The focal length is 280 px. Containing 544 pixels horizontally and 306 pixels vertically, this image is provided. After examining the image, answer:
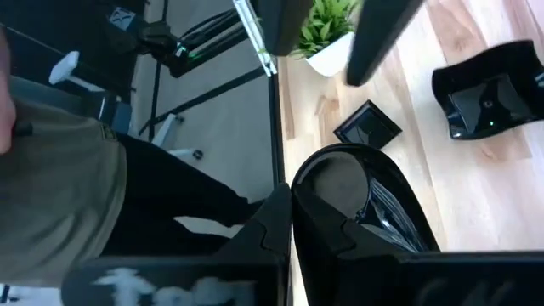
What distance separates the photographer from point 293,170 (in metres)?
0.408

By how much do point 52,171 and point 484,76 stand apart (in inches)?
28.66

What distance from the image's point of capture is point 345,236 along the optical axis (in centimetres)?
6.5

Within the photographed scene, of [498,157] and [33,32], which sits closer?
[498,157]

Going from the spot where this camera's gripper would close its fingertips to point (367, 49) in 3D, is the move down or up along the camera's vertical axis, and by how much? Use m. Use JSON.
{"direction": "up", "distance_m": 0.042}

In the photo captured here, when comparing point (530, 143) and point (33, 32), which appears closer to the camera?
point (530, 143)

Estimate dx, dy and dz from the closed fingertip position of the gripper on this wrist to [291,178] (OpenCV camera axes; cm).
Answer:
(2.1, 2.1, 29.7)

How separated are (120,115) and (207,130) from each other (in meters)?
0.541

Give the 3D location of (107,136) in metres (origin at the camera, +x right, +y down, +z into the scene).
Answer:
(-0.404, -0.037, 0.682)

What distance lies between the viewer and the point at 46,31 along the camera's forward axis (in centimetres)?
202.5

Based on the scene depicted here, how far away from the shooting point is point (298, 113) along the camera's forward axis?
43.1cm

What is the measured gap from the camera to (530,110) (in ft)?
0.820

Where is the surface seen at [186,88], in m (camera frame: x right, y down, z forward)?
(-0.651, -0.492, 2.145)

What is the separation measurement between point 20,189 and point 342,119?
593 mm

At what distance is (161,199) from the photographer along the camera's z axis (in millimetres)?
808

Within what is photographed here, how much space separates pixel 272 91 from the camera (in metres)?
0.473

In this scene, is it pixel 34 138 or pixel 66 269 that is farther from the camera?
pixel 66 269

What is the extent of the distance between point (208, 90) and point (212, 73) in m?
0.146

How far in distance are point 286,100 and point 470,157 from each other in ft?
0.853

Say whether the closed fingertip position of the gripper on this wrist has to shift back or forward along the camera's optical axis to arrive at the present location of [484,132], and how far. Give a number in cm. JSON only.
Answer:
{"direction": "forward", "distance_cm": 15.5}

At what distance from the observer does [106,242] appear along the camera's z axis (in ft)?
2.147

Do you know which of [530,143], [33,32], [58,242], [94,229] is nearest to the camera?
[530,143]

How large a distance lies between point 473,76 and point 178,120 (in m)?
1.983

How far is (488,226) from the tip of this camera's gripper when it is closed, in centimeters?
26.0

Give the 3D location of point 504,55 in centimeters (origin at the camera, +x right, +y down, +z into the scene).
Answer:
(23.1, -9.4, 27.0)

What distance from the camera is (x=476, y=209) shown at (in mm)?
274

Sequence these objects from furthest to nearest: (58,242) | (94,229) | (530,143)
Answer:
(94,229) > (58,242) > (530,143)
